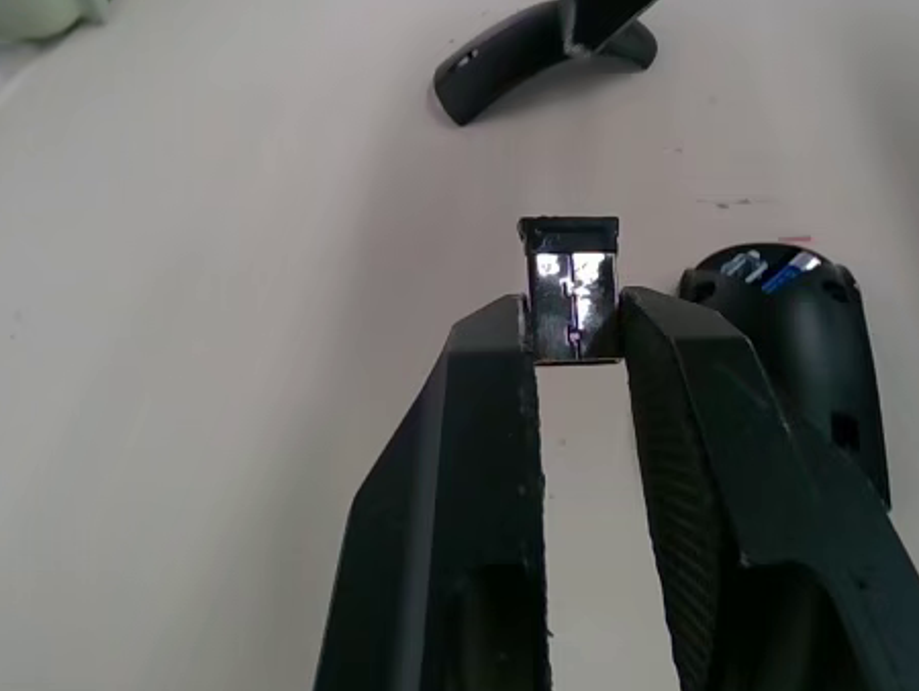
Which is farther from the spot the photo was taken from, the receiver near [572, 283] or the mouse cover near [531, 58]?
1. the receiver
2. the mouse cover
2
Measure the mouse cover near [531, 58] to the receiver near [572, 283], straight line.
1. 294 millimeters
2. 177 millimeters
1
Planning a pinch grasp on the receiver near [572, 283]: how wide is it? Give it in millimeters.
11 millimeters
